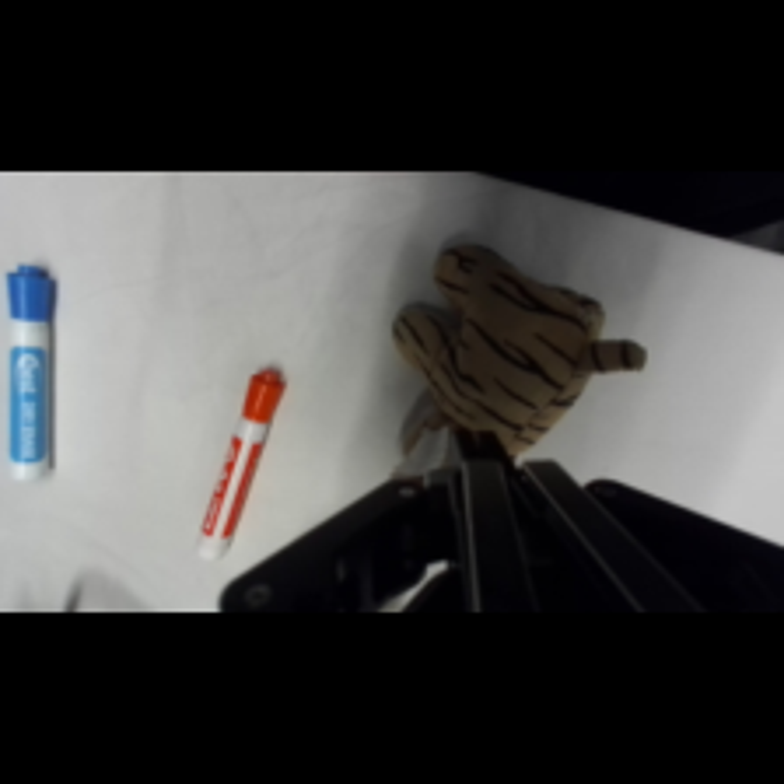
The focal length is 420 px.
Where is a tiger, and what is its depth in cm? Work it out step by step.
Pixel: (502, 351)
Edge pixels: (407, 312), (579, 398)
Span in pixels = sqrt((579 - 407)^2 + (398 - 312)^2) = 192 px
Physical span ≈ 9.6 cm
Depth = focal length * physical span / span in pixels = 420 * 9.6 / 192 = 21.0 cm
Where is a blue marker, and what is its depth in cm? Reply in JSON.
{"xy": [29, 369], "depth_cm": 23.6}
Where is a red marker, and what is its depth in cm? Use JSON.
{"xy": [239, 460], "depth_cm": 24.1}
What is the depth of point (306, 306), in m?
0.237
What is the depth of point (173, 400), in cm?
25.1
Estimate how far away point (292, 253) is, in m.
0.232
